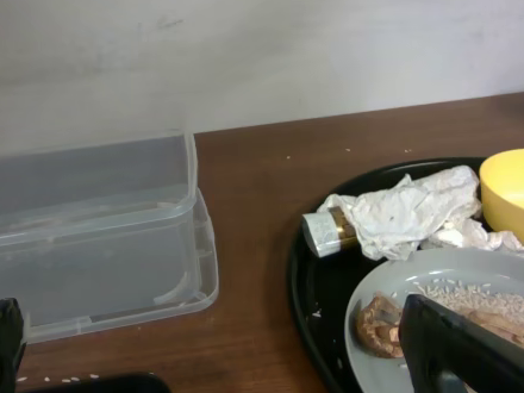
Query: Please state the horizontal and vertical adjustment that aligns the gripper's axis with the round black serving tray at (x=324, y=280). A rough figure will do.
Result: You'd move 9 cm right and 14 cm down.
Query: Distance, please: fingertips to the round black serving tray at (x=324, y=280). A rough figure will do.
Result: 25 cm, roughly.
